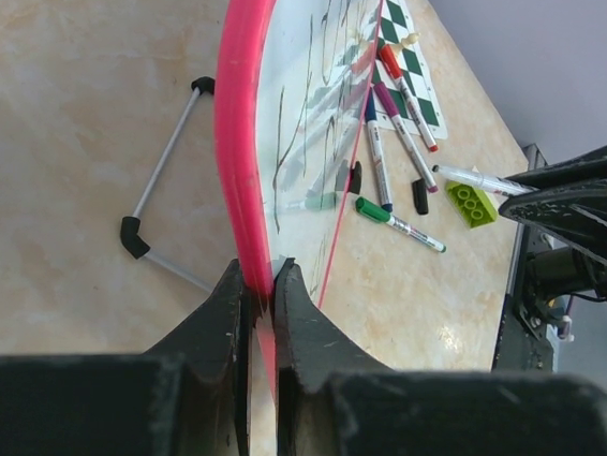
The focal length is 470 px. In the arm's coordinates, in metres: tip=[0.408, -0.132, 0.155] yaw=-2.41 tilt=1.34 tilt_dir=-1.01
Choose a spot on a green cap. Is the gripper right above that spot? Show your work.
Green cap: at (365, 207)
Going straight down, the gripper lands at: (109, 336)
Offset right in the picture: about 0.224 m
Offset up in the picture: about 0.140 m
Picture right, in the arm's axes = (cos(yaw), sin(yaw)) = (cos(-2.41), sin(-2.41)) = (-0.744, -0.668)
Picture up, in the arm's axes = (-sin(yaw), cos(yaw)) = (0.668, -0.744)
Move = offset right * picture right + offset up * picture up = 0.224 * (-0.744, -0.668) + 0.140 * (0.668, -0.744) = (-0.073, -0.254) m
Goal = tip + move = (0.408, -0.132) + (-0.073, -0.254) = (0.335, -0.386) m
Distance to move = sqrt((-0.073)^2 + (-0.254)^2) = 0.264 m
Lined up (within 0.02 m)? 0.264 >= 0.02, so no
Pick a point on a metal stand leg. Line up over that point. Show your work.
Metal stand leg: at (204, 84)
Going straight down, the gripper lands at: (109, 336)
Offset right in the picture: about 0.046 m
Offset up in the picture: about 0.193 m
Picture right, in the arm's axes = (cos(yaw), sin(yaw)) = (cos(-2.41), sin(-2.41)) = (-0.744, -0.668)
Picture up, in the arm's axes = (-sin(yaw), cos(yaw)) = (0.668, -0.744)
Move = offset right * picture right + offset up * picture up = 0.046 * (-0.744, -0.668) + 0.193 * (0.668, -0.744) = (0.095, -0.174) m
Goal = tip + move = (0.408, -0.132) + (0.095, -0.174) = (0.503, -0.306) m
Distance to move = sqrt(0.095^2 + (-0.174)^2) = 0.198 m
Lined up already (within 0.02 m)? 0.198 >= 0.02, so no
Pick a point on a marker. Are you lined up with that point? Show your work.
Marker: at (381, 89)
Going straight down, the gripper lands at: (109, 336)
Offset right in the picture: about 0.272 m
Offset up in the picture: about 0.300 m
Picture right, in the arm's axes = (cos(yaw), sin(yaw)) = (cos(-2.41), sin(-2.41)) = (-0.744, -0.668)
Picture up, in the arm's axes = (-sin(yaw), cos(yaw)) = (0.668, -0.744)
Move = offset right * picture right + offset up * picture up = 0.272 * (-0.744, -0.668) + 0.300 * (0.668, -0.744) = (-0.002, -0.405) m
Goal = tip + move = (0.408, -0.132) + (-0.002, -0.405) = (0.406, -0.537) m
Distance to move = sqrt((-0.002)^2 + (-0.405)^2) = 0.405 m
Lined up (within 0.02 m)? 0.405 >= 0.02, so no
